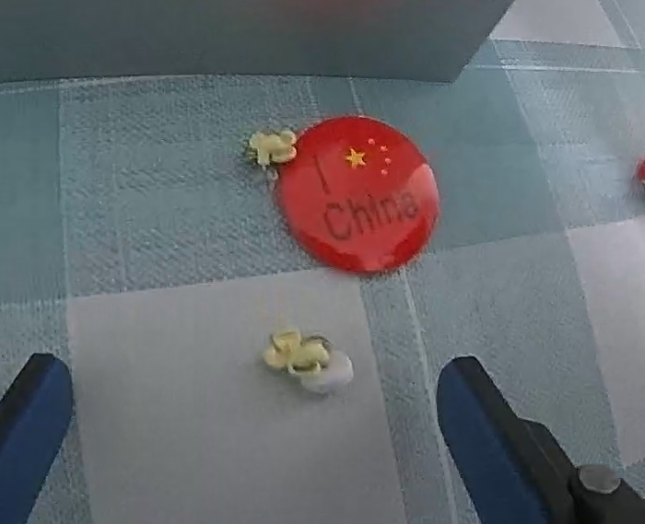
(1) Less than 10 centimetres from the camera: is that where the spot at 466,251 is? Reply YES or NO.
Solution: NO
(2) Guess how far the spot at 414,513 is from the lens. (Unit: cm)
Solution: 12.6 centimetres
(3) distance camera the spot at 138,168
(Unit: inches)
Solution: 5.3 inches
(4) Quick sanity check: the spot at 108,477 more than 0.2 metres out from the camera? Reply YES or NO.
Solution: NO
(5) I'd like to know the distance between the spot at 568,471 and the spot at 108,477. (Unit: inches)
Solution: 3.6 inches
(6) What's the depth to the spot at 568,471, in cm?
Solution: 8.0 centimetres
